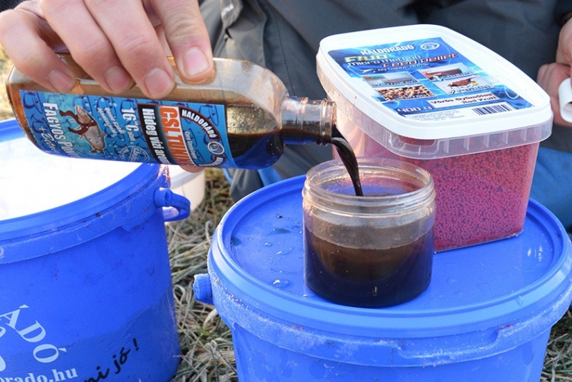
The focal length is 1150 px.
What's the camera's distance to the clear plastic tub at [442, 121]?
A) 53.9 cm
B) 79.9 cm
B) 79.9 cm

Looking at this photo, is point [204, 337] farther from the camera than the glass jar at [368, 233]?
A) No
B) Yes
B) Yes

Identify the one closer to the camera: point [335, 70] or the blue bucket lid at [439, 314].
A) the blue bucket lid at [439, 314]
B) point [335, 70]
A) the blue bucket lid at [439, 314]

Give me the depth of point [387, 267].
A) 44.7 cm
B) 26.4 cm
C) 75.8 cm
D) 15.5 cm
C) 75.8 cm

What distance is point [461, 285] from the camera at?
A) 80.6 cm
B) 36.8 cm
A) 80.6 cm

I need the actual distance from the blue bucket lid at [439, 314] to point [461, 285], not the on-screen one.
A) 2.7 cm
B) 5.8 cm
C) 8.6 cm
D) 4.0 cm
B) 5.8 cm

